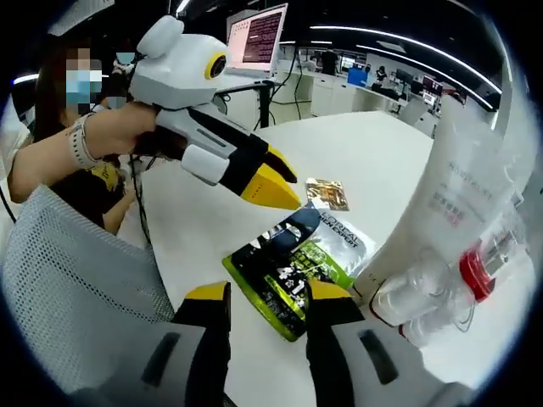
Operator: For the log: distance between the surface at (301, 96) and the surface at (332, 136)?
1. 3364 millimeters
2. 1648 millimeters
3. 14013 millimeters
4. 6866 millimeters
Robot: 1.
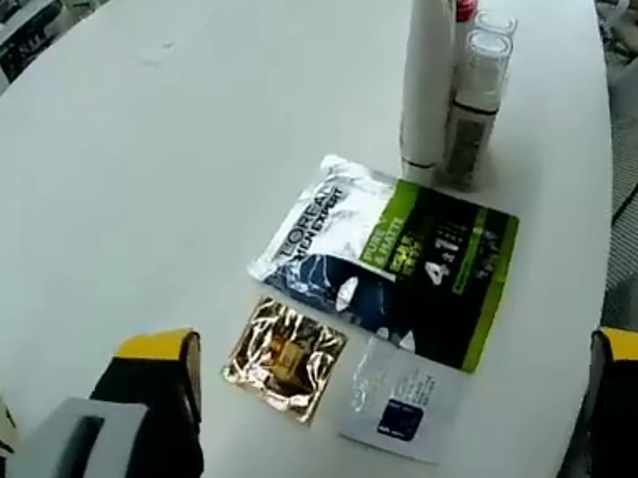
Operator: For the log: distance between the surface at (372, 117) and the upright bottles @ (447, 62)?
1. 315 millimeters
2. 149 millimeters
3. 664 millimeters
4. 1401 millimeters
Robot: 2.
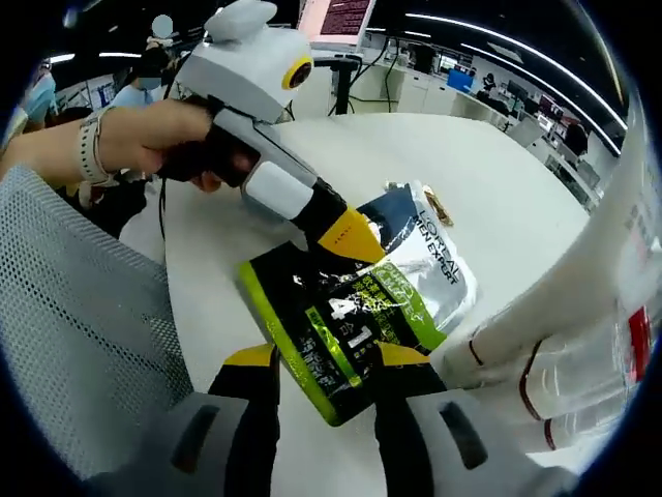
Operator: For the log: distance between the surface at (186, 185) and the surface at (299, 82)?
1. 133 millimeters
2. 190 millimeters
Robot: 2.
